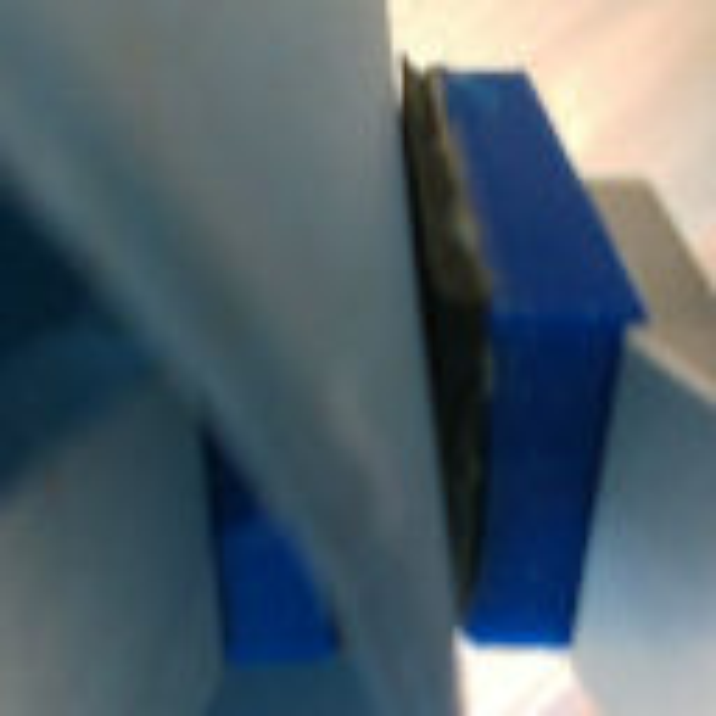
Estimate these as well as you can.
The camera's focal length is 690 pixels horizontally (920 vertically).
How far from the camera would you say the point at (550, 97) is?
30.6 centimeters.

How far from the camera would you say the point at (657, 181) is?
34.6 centimeters.

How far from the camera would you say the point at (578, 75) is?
30.7 centimeters.

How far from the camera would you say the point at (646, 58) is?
31.9 centimeters.

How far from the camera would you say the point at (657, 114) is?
33.2 centimeters.

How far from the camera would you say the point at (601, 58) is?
30.9 centimeters.

